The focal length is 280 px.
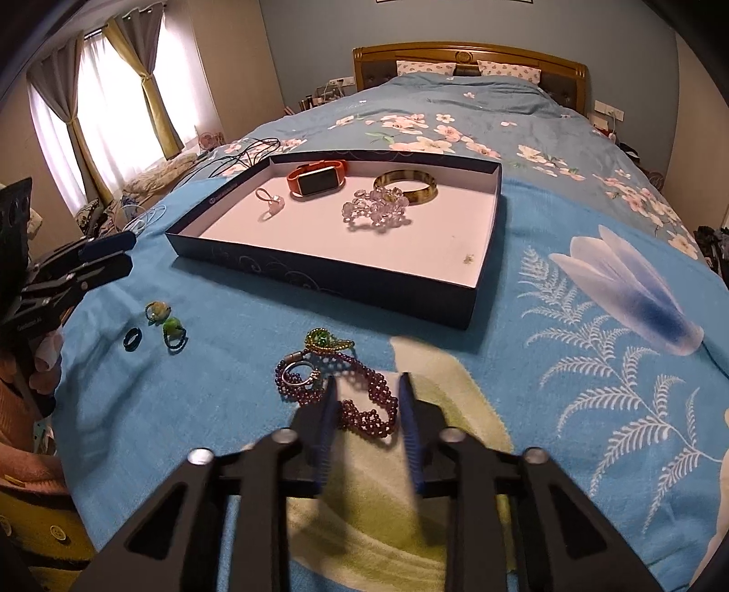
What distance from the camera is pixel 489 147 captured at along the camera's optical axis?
1.863 ft

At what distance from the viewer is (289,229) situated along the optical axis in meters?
0.24

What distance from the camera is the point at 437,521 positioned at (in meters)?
0.09

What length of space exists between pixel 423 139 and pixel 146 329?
58.9 cm

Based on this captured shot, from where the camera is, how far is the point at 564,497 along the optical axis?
0.150 ft

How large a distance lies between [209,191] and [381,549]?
477 mm

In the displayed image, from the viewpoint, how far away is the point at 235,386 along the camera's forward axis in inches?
5.64

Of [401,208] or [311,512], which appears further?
[401,208]

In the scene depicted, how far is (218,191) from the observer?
27.8 cm

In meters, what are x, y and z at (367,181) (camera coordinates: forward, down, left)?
(0.278, -0.144, -0.001)

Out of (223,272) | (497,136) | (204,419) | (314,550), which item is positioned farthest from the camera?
(497,136)

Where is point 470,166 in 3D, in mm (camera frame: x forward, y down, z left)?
(235, -147, -103)

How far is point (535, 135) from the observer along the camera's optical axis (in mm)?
676

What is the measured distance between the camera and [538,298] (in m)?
0.15

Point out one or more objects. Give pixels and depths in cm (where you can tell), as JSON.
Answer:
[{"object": "small pink ring", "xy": [270, 205]}, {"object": "dark blue tray", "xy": [327, 278], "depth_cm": 16.3}, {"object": "orange watch", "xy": [314, 179], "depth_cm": 26.3}, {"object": "clear bead bracelet", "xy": [376, 211]}, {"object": "amber bangle", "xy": [406, 187]}, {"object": "yellow-green ring", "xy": [156, 311]}]

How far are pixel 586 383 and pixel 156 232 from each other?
479 millimetres

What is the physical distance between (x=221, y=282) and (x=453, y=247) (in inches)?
7.21

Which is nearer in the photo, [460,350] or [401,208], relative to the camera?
[460,350]
